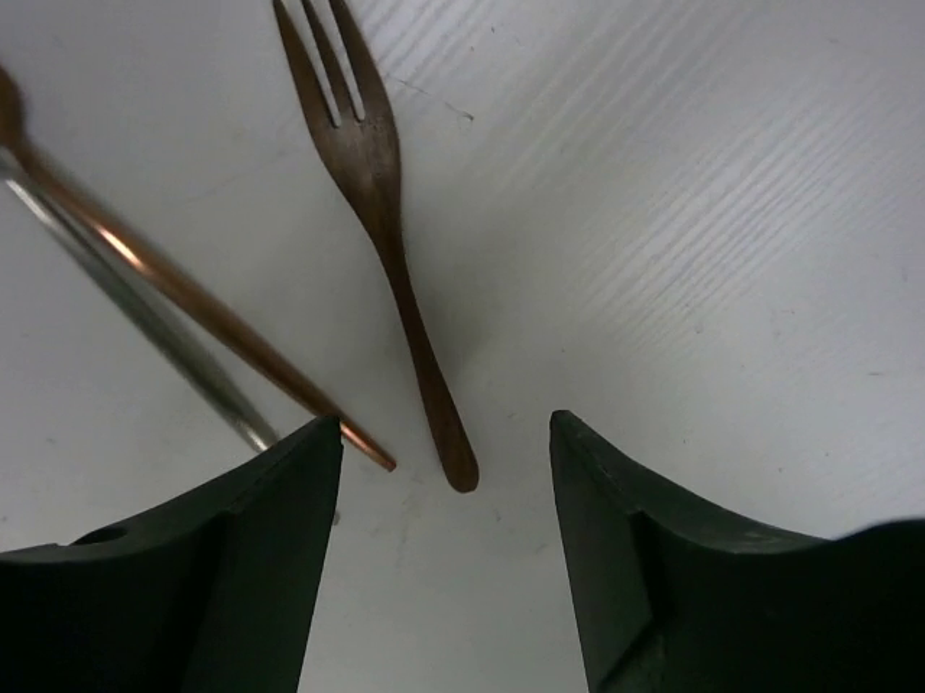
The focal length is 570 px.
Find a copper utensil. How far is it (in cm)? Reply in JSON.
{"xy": [357, 147], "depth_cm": 15.9}
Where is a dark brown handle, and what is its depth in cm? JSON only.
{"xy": [457, 458], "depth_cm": 20.5}
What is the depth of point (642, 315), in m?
0.18
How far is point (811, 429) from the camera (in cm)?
19.7
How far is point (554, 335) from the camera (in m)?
0.18
